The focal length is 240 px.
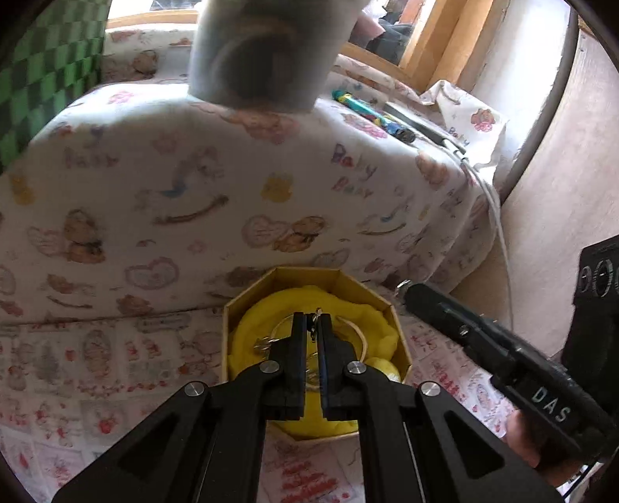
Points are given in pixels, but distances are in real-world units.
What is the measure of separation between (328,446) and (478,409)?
0.20 m

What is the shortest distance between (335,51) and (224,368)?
6.98 inches

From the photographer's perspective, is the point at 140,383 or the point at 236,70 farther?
the point at 140,383

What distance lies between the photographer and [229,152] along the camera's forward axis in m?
0.09

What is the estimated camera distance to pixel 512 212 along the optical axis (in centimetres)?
21.8

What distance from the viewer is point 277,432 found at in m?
0.10

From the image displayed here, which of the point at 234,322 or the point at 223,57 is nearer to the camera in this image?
the point at 223,57

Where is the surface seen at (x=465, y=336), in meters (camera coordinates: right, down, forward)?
(0.075, 0.040, 0.093)

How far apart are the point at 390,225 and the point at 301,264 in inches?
2.88

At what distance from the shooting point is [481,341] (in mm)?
82

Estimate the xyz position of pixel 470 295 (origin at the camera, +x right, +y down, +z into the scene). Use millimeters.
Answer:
(226, 60, 280)

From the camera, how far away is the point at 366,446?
4.8 cm

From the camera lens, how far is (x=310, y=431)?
102mm

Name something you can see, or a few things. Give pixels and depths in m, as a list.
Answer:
- yellow octagonal box (309, 275): 0.181 m
- yellow cloth (381, 329): 0.160 m

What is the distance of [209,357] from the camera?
147 millimetres

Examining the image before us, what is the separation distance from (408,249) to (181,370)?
0.738ft

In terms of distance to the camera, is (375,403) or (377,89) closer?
(375,403)

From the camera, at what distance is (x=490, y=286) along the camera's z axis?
0.25 m
